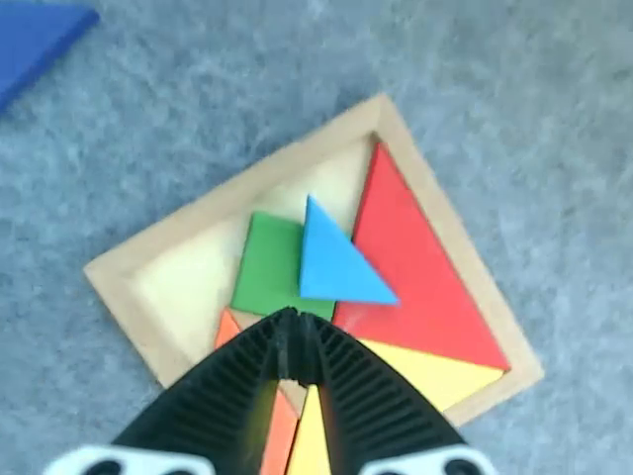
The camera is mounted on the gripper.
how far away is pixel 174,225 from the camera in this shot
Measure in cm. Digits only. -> 15.3
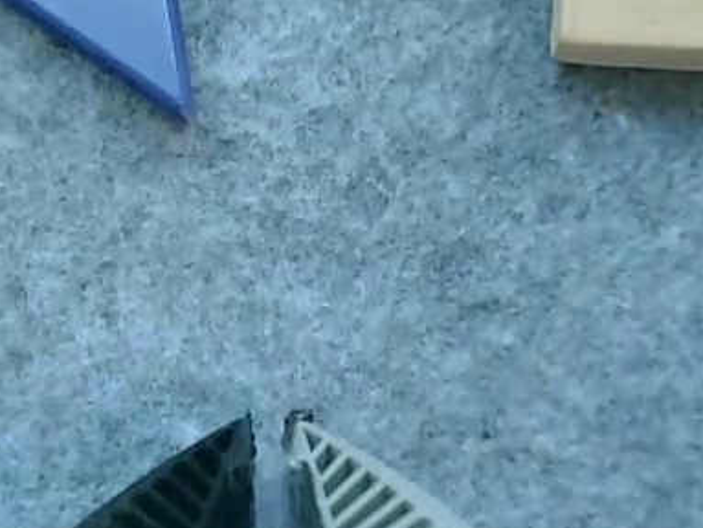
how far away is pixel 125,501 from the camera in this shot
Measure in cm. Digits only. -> 10.2
